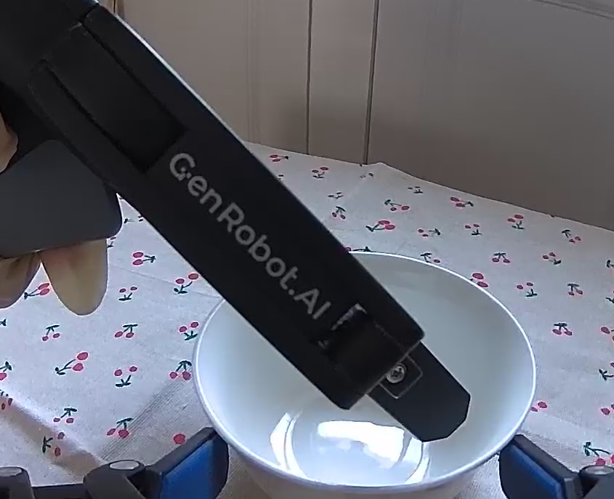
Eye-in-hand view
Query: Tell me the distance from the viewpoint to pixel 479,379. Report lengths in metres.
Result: ~0.160 metres
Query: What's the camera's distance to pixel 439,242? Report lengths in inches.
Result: ~12.4 inches
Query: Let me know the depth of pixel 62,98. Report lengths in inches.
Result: ~3.2 inches
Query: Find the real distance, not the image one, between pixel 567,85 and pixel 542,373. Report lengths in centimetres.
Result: ~40.7 centimetres
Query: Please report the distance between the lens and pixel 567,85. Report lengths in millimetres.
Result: ~510 millimetres
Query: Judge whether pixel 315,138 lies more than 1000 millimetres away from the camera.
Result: Nope
